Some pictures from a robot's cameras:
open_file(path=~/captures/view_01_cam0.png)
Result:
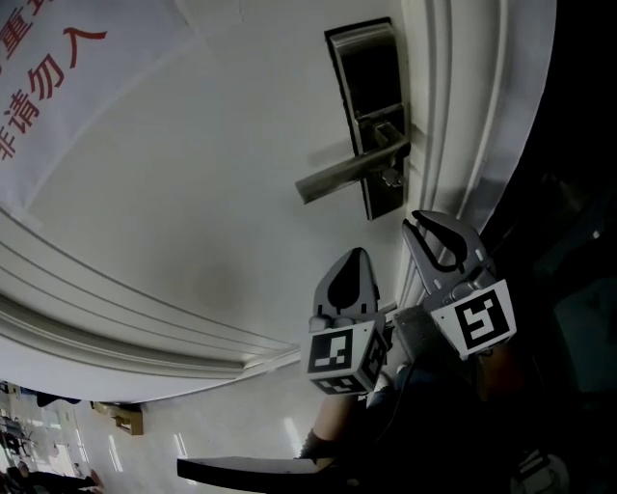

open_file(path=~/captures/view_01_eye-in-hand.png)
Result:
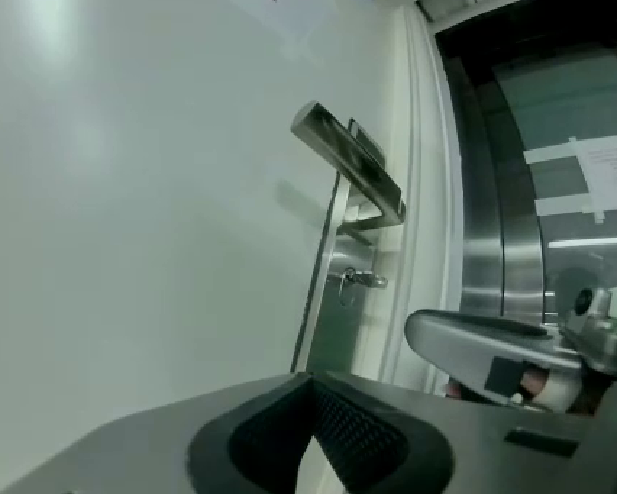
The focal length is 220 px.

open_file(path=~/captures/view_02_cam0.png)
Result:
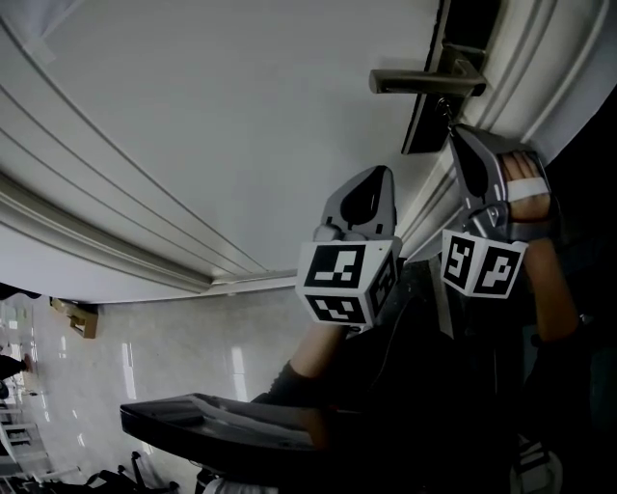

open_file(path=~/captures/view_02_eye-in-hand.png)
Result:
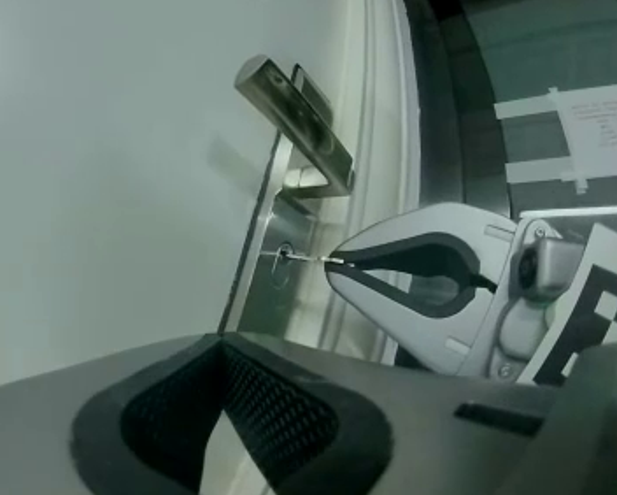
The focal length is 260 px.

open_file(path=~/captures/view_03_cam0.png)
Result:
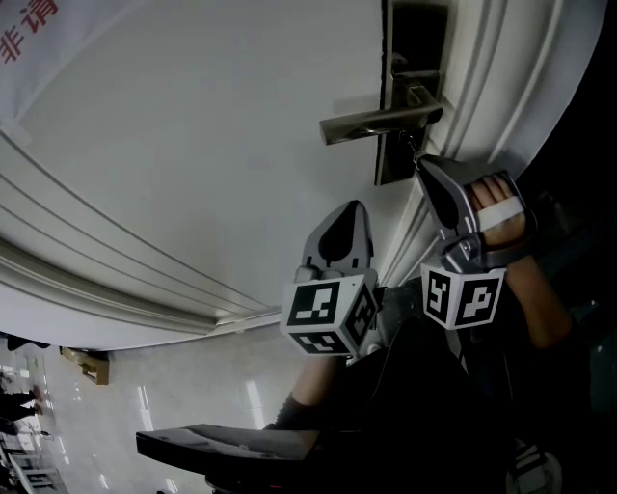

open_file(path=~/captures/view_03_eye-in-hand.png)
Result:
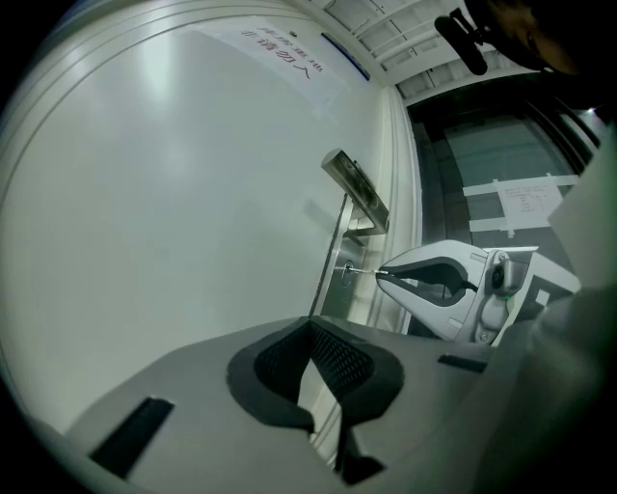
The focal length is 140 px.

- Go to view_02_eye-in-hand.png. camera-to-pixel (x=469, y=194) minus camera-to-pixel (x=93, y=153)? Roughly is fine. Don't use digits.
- seventeen inches
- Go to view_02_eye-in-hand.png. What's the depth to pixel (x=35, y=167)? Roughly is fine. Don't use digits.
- three inches
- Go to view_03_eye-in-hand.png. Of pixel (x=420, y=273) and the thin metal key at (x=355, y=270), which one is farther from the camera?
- the thin metal key at (x=355, y=270)
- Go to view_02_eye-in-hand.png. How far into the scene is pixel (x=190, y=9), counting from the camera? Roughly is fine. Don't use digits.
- six inches
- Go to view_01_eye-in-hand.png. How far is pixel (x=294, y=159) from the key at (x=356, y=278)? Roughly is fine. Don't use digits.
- five inches
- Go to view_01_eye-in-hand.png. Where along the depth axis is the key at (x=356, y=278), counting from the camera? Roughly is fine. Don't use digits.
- eight inches
